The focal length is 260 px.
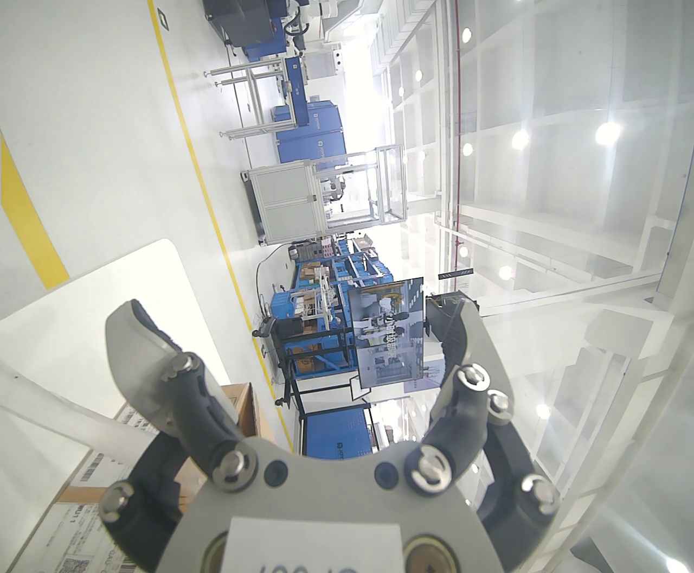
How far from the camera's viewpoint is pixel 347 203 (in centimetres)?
463.0

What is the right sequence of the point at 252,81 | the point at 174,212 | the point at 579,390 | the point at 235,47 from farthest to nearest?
the point at 579,390
the point at 235,47
the point at 252,81
the point at 174,212

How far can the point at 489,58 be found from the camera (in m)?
5.024

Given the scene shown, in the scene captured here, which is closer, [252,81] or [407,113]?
[252,81]

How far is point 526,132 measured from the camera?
4717 mm

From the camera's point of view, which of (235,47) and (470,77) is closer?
(235,47)

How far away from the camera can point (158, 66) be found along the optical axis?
5.169 ft

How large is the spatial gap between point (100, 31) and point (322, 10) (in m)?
2.771

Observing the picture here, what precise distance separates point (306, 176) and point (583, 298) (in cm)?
470.8

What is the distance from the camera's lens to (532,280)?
560.9 cm

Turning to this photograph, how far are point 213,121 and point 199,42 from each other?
0.772 m

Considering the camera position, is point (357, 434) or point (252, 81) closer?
point (252, 81)

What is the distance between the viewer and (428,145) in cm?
761.3

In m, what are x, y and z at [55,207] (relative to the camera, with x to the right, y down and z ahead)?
(-0.945, -0.286, 0.816)

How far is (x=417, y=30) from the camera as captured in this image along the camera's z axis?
6.772 meters

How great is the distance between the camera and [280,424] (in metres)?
3.047

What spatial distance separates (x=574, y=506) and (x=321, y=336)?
6379 mm

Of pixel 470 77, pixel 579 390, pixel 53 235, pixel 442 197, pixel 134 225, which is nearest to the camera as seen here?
pixel 53 235

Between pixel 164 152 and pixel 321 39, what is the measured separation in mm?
8657

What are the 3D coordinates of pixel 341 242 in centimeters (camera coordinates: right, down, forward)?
(28.9, -145.0, 774.6)

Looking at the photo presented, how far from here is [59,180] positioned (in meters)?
0.839

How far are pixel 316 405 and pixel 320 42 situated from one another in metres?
9.722

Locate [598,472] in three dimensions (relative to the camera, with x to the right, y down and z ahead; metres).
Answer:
(4.851, 3.285, 4.166)
